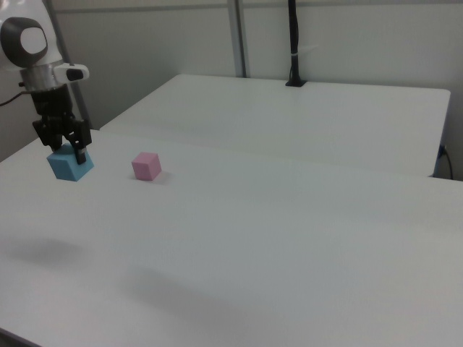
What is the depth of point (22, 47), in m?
0.78
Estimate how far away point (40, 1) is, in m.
0.86
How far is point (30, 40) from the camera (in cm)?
79.6
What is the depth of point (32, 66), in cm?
87.6
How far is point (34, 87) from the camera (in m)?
0.89
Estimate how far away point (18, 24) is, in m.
0.78
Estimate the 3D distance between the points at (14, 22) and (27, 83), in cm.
14.5
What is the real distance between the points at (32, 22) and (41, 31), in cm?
2.2
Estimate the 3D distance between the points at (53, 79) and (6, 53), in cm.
12.9
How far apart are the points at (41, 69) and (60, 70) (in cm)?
3.6
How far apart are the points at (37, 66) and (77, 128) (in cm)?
14.2
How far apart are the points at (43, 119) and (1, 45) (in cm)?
22.8
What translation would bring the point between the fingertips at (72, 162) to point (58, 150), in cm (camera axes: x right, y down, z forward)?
-3.1, -2.6, -0.6
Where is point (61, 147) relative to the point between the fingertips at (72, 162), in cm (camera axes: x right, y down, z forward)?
-2.7, -3.5, 0.1
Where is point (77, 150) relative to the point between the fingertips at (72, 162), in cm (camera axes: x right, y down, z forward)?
2.2, -2.5, -3.3
